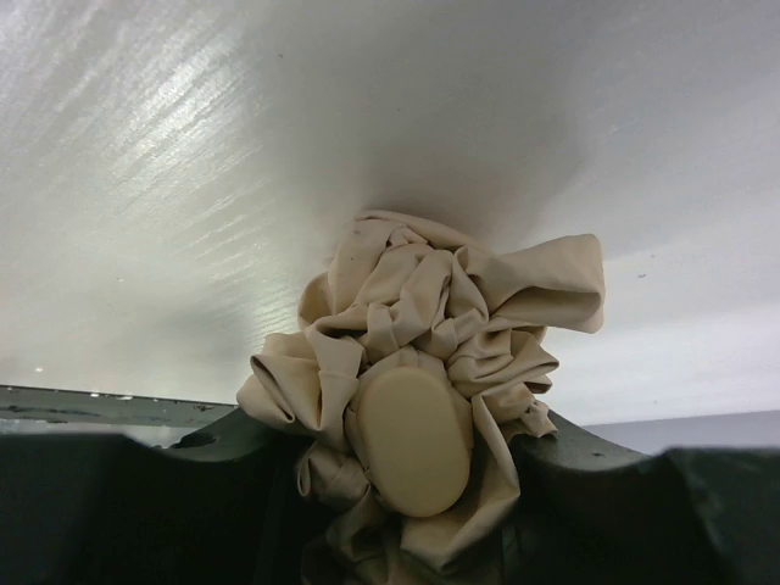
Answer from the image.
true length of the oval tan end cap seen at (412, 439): 2.5 centimeters
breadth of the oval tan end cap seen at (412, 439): 1.6 centimeters
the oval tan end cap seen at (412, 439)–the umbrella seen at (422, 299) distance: 2.5 centimeters
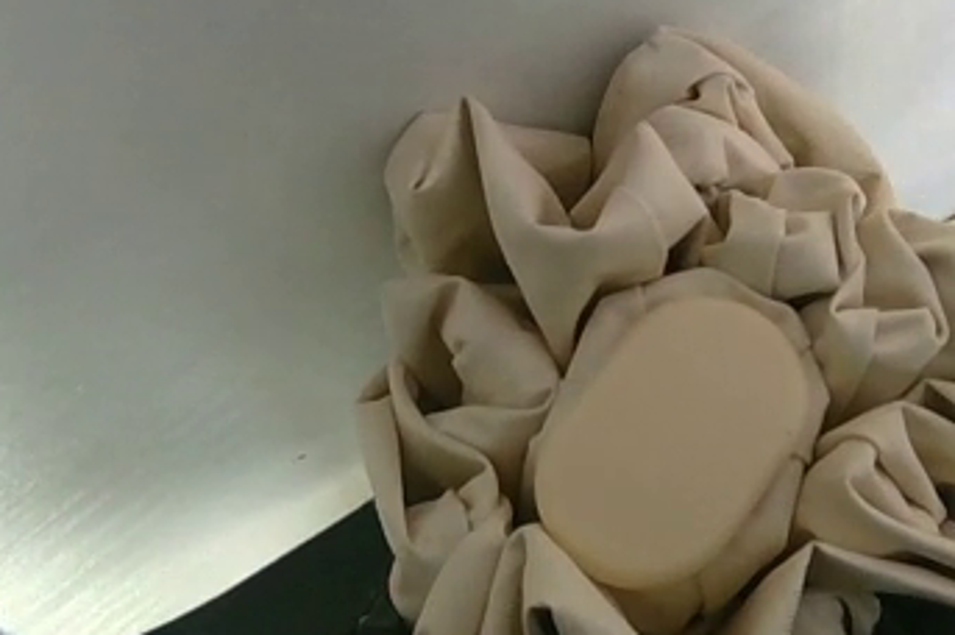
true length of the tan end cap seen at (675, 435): 2.3 centimeters
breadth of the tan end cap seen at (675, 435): 1.6 centimeters
